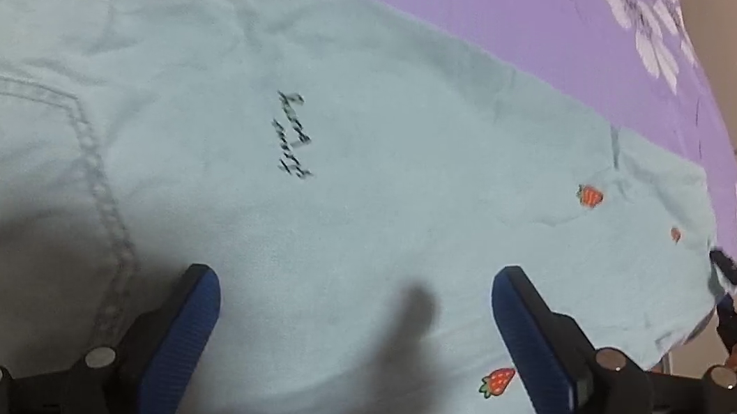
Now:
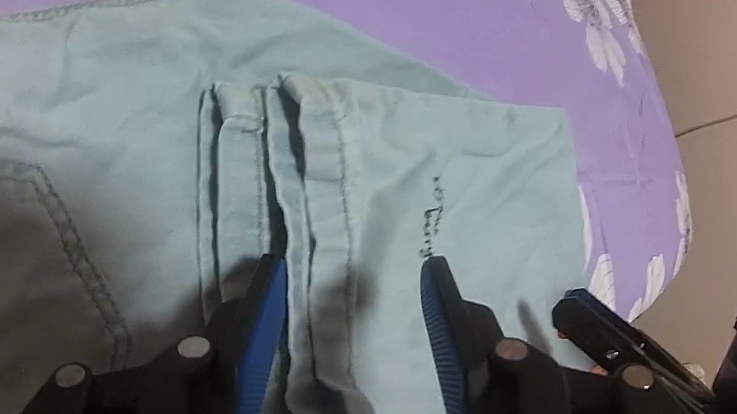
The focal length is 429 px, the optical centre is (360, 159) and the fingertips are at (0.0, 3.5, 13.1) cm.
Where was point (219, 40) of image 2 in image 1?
[255, 8]
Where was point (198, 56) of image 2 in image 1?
[235, 21]
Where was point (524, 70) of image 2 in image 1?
[570, 66]
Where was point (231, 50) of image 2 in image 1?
[266, 17]
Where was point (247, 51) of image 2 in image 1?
[283, 18]
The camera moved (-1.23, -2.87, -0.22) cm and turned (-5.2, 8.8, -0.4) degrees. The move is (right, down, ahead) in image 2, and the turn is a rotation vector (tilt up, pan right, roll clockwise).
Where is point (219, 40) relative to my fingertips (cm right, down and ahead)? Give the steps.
Match in image 1: (255, 8)
Lens distortion: small
Corrected for the turn = (255, 8) rotated by (5.2, -8.8, 0.4) degrees = (177, -48)
Parallax in y = -48 - 40 = -88 px
Pixels from centre = -48 - 159 = -207 px
Depth = (focal length · move down - pixels from centre · move ahead) / parallax = (429 · (-2.87) - (-207) · (-0.22)) / (-88) = (-1231.23 - 45.54) / (-88) = -1276.77 / (-88) = 14.5 cm
Right of the camera ≈ -5.1 cm
Down from the camera ≈ -4.3 cm
From the fingertips = (right, down, depth) - fingertips = (-5.1, -4.3, 14.5) - (0.0, 3.5, 13.1) = (-5.1, -7.8, 1.4) cm
Between the fingers? no
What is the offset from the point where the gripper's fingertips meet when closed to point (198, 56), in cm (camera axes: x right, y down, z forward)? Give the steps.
Match in image 1: (235, 21)
Lens distortion: small
Corrected for the turn = (235, 21) rotated by (5.2, -8.8, 0.4) degrees = (155, -35)
Parallax in y = -35 - 56 = -91 px
Pixels from centre = -35 - 159 = -194 px
Depth = (focal length · move down - pixels from centre · move ahead) / parallax = (429 · (-2.87) - (-194) · (-0.22)) / (-91) = (-1231.23 - 42.68) / (-91) = -1273.91 / (-91) = 14.0 cm
Right of the camera ≈ -5.7 cm
Down from the camera ≈ -3.6 cm
From the fingertips = (right, down, depth) - fingertips = (-5.7, -3.6, 14.0) - (0.0, 3.5, 13.1) = (-5.7, -7.1, 0.9) cm
Between the fingers? no
